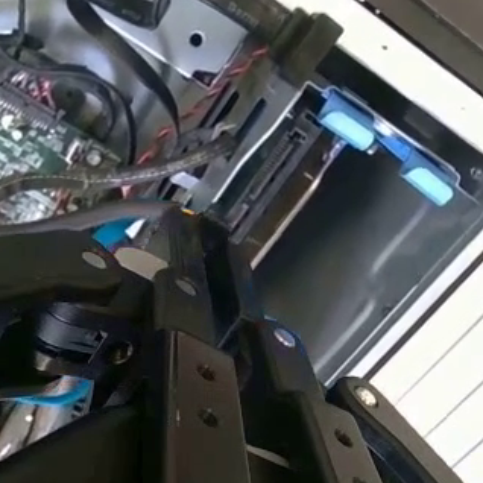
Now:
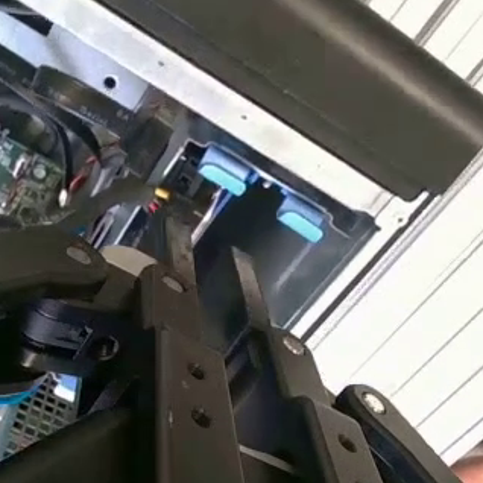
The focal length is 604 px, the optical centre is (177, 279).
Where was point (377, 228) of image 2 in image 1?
out of view
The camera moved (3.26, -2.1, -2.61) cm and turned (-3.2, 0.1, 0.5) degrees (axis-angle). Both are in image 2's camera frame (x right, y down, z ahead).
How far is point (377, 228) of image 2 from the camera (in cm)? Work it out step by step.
Match in image 1: out of view, so can't triangulate
Estimated depth ≈ 19.6 cm
